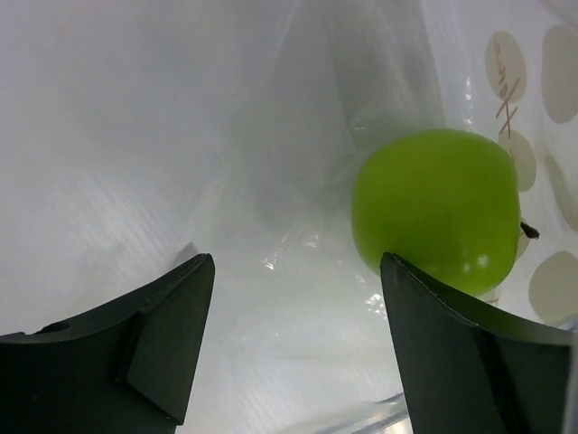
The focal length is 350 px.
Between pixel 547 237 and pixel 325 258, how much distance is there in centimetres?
15.0

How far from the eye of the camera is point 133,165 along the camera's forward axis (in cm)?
18.8

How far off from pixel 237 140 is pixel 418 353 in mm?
136

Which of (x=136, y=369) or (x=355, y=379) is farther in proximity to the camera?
(x=355, y=379)

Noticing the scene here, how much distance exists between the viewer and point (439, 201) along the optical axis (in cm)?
14.2

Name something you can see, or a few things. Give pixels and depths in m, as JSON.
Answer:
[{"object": "plain lime-green ball", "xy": [438, 209], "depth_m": 0.142}, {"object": "bag", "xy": [271, 136], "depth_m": 0.190}]

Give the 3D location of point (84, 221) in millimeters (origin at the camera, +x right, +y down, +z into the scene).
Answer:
(-117, 2, 195)

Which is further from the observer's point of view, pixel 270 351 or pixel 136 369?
pixel 270 351

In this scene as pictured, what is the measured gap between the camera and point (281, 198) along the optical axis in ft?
0.665

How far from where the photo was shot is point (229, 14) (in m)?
0.169

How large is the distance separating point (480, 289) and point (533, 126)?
0.119 m

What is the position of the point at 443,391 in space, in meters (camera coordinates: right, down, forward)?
(0.037, 0.042, 0.085)

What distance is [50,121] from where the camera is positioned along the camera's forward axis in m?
0.177

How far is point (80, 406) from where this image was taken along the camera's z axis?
6.4 centimetres

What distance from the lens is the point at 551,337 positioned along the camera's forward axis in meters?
0.063

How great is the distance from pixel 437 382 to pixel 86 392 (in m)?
0.079

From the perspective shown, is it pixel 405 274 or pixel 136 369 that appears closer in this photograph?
pixel 136 369

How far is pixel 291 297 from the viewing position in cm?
22.6
